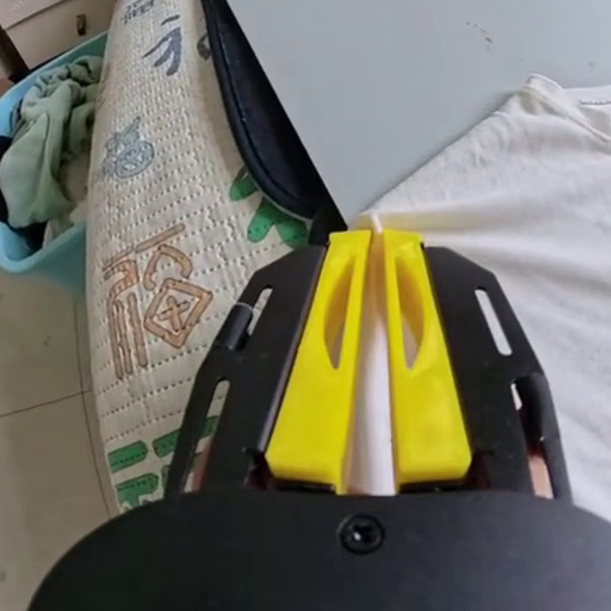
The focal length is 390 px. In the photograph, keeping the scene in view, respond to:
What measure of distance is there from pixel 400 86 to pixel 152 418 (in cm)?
23.1

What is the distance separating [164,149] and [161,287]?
10.3cm

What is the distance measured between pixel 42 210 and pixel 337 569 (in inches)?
23.65

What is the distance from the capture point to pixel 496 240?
0.16 m

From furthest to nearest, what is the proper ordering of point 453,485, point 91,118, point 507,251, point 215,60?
point 91,118
point 215,60
point 507,251
point 453,485

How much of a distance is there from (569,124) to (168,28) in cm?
35.9

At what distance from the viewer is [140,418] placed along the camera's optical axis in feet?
0.59

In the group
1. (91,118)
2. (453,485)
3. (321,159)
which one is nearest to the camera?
(453,485)

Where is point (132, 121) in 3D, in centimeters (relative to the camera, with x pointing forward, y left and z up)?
(26.7, 13.7, 13.3)

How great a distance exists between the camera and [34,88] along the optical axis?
1.838 feet

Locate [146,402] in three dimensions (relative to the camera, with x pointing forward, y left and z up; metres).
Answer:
(0.182, 0.076, -0.048)

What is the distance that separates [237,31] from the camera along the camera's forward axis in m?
0.27

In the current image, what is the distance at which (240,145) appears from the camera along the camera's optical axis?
0.22 m

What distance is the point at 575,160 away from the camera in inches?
6.50

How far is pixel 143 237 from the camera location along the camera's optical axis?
22.0 centimetres

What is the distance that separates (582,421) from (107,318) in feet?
0.76

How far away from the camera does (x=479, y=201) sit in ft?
0.53

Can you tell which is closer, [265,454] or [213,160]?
[265,454]

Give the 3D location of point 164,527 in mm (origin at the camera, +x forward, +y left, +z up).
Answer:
(56, 23, -35)

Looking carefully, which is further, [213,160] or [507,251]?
[213,160]

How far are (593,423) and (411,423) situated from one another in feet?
0.34

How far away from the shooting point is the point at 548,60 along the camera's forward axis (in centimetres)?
21.0
